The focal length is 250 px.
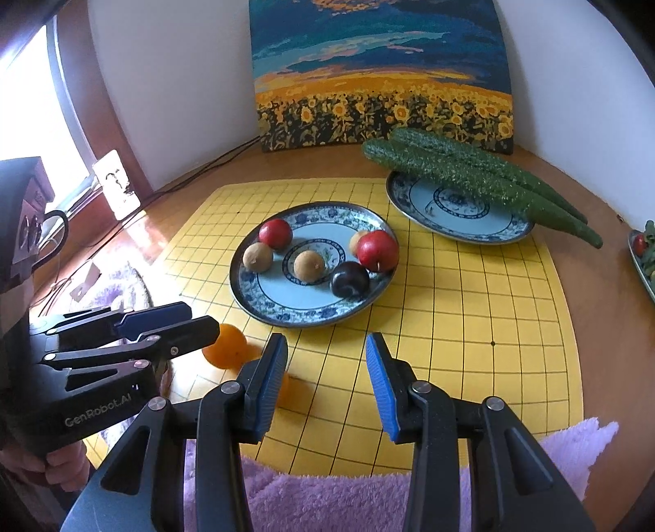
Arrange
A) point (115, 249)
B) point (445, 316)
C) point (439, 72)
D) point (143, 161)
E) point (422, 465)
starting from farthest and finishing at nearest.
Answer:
point (143, 161), point (115, 249), point (439, 72), point (445, 316), point (422, 465)

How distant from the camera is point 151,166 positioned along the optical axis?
444 mm

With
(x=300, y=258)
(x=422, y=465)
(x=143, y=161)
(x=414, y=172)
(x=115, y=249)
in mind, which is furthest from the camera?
(x=143, y=161)

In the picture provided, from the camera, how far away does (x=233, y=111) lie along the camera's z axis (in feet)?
1.472

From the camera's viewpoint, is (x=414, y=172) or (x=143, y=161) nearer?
(x=414, y=172)

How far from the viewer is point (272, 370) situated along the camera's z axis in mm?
90

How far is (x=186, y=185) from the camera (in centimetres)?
44.6

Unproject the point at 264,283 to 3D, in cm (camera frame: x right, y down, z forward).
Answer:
(-5.5, 0.8, 21.4)

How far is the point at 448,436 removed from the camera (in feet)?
0.173

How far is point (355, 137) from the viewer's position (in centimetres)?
40.4

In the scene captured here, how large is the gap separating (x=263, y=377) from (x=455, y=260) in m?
0.186

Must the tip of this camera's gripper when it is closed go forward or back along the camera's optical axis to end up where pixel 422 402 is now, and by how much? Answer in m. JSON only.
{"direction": "back", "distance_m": 0.059}

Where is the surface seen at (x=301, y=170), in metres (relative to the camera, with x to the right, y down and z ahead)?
(-0.041, -0.160, 0.366)

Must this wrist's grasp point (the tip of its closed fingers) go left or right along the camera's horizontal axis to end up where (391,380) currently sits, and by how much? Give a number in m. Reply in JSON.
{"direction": "right", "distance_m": 0.021}

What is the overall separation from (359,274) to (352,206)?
10.1cm

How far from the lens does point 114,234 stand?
1.277 ft

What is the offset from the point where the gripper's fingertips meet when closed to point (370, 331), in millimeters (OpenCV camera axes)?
(29, 4, 45)

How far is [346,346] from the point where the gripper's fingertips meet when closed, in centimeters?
4.4

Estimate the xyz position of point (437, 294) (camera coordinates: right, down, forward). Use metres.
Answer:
(0.085, 0.016, 0.183)

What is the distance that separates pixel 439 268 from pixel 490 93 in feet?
1.248

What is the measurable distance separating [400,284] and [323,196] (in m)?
0.157

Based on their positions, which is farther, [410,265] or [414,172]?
[414,172]

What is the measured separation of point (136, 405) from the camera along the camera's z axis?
0.065 m

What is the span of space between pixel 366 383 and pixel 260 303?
10.2 cm

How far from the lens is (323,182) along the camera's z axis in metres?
0.322

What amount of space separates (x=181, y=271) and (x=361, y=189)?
23.5 cm

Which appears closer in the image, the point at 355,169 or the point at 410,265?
the point at 410,265
